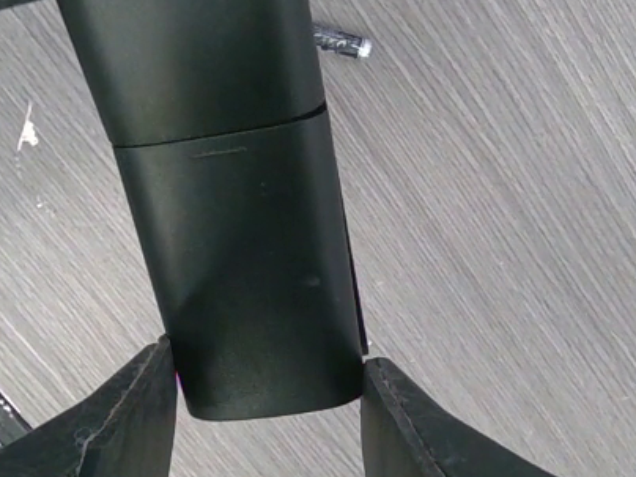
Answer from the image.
What's the as-the-crow-flies distance from the spot at pixel (381, 19) to the dark grey battery seen at (339, 41)?
A) 2.4 centimeters
B) 1.1 centimeters
A
Find the depth of the dark grey battery seen at (339, 41).
A) 14.9 centimeters
B) 31.7 centimeters
B
Give me the range from the camera to the spot at pixel (136, 10).
A) 11.5 centimeters
B) 23.6 centimeters
A
So how far away from us is the spot at pixel (480, 151) in this picture?
A) 78.7 centimeters
B) 22.4 centimeters
C) 51.7 centimeters
D) 34.0 centimeters
D
For this image, is the spot at pixel (493, 60) less than 59 centimeters away from the camera?
A) No
B) Yes
B
Could you estimate how far the spot at pixel (155, 468) is from the camera?
A) 11.8 centimeters
B) 17.5 centimeters
A
